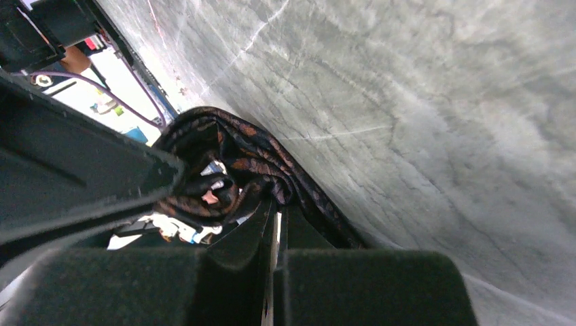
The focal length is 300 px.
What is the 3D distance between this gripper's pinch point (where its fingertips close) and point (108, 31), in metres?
0.409

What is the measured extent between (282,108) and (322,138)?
0.019m

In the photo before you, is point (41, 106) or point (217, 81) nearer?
point (41, 106)

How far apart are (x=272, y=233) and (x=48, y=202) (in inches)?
3.28

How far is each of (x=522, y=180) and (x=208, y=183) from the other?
11.9 centimetres

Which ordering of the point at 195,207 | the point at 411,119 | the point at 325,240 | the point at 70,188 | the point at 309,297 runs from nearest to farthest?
the point at 309,297 < the point at 411,119 < the point at 325,240 < the point at 70,188 < the point at 195,207

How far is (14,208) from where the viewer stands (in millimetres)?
103

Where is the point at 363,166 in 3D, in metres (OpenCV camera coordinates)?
(0.019, 0.001, 0.079)

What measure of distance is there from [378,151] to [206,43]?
92mm

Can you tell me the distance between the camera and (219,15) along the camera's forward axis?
0.096 meters

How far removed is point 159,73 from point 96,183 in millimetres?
217

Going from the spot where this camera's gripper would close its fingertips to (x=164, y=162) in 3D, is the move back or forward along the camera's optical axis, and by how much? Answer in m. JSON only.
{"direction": "back", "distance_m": 0.034}

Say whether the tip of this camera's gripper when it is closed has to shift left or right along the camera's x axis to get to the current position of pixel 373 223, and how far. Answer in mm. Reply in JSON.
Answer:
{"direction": "right", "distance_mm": 32}

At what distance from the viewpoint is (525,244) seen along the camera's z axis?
0.164 feet

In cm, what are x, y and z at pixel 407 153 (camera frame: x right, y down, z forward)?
(2.4, -0.2, 6.1)

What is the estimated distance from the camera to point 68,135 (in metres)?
0.111

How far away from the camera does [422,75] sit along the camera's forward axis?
0.047 m

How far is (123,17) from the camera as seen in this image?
0.876 ft

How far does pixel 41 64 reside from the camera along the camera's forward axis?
39.6 centimetres

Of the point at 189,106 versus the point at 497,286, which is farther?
the point at 189,106

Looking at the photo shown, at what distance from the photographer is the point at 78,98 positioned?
9.002ft

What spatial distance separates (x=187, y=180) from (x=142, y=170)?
25 mm

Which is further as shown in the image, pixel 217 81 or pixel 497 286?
pixel 217 81

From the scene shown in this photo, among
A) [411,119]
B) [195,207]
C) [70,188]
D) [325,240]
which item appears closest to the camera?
[411,119]

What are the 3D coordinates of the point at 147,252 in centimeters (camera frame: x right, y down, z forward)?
(-1.7, 1.0, 3.3)

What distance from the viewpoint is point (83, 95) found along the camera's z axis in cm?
273.7

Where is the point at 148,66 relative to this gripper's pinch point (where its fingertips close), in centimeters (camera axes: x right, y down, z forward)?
(-16.3, -12.9, 19.2)
